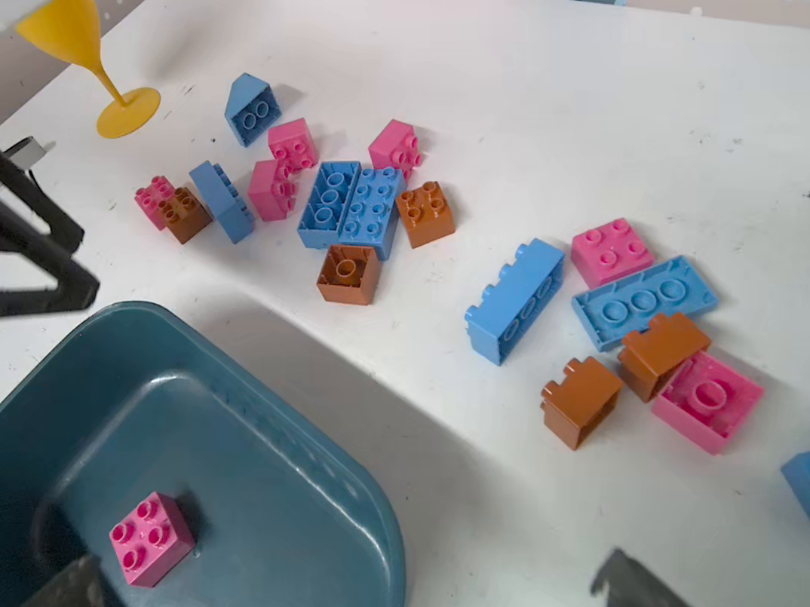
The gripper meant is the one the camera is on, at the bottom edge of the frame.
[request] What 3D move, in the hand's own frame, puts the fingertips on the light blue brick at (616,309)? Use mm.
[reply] 147 mm to the right, 47 mm down and 184 mm forward
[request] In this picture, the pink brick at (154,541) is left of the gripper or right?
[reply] left
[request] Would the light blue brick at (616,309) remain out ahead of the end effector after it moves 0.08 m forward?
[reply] yep
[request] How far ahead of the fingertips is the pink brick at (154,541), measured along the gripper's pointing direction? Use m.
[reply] roughly 0.123 m
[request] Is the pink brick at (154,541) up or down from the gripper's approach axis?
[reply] down
